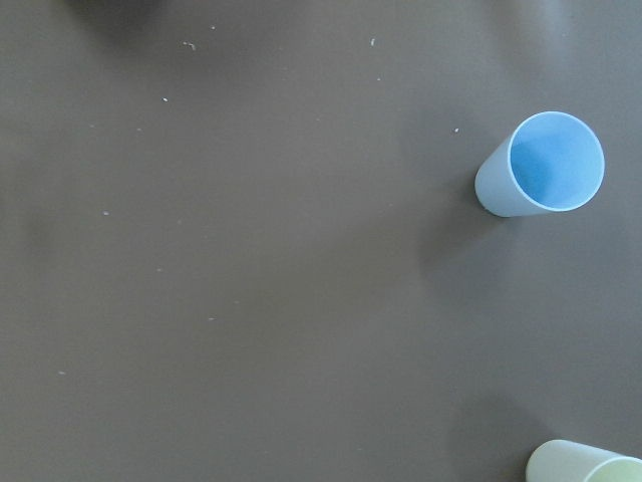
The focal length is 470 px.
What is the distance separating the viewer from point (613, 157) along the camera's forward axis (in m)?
0.444

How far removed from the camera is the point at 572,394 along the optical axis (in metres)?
0.411

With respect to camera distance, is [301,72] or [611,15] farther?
[611,15]

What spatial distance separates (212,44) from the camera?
41.5 centimetres

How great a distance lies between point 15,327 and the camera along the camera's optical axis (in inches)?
14.57

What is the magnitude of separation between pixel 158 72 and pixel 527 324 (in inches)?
15.46

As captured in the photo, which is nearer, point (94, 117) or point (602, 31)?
point (94, 117)

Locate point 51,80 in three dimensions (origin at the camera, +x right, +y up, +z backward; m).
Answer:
(-0.230, 0.139, -0.396)

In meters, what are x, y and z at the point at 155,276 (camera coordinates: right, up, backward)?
(-0.137, -0.027, -0.386)

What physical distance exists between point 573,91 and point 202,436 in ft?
1.502

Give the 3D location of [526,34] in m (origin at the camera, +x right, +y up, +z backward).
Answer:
(0.197, 0.202, -0.449)

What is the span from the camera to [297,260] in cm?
40.0

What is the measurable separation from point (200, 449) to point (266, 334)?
0.103 meters

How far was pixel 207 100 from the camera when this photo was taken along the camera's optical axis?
40.8cm

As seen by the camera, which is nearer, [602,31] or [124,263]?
[124,263]

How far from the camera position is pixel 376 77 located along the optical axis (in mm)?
427

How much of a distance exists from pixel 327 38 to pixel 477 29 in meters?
0.145

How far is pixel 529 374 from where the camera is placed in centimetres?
40.9

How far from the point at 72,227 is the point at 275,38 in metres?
0.240

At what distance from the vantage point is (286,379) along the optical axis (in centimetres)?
38.7

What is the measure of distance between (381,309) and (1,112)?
1.184 ft
